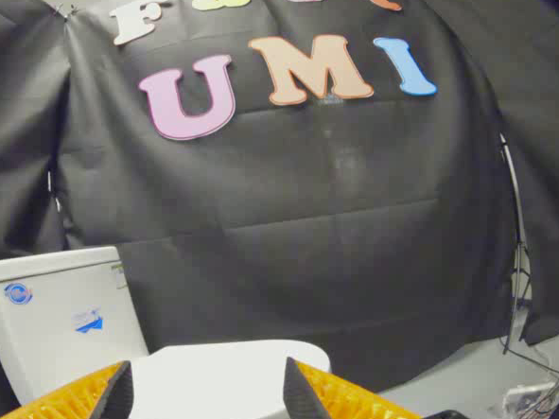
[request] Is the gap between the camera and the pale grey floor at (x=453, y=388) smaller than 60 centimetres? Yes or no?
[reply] no
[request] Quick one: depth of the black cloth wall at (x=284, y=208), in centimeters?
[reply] ~86.5 centimetres
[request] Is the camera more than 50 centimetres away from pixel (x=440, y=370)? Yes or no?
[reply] yes
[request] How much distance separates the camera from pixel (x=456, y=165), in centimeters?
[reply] ~92.0 centimetres
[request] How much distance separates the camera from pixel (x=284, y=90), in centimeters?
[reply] ~88.5 centimetres
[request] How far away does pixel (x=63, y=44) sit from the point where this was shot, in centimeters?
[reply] ~94.3 centimetres
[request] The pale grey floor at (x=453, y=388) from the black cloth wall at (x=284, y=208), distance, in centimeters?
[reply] ~91.5 centimetres
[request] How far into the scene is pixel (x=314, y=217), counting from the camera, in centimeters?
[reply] ~86.7 centimetres
